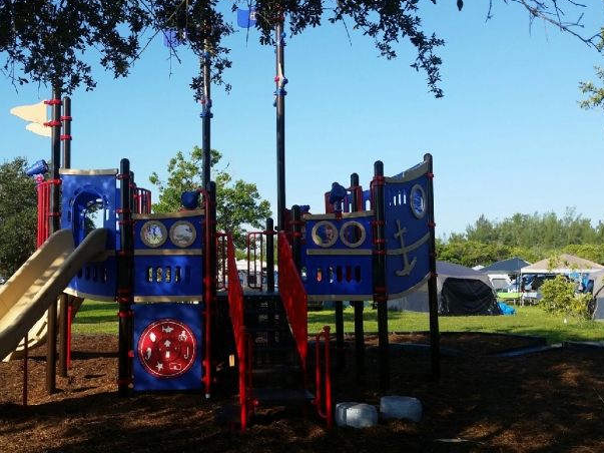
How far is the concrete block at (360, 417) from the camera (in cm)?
657.8
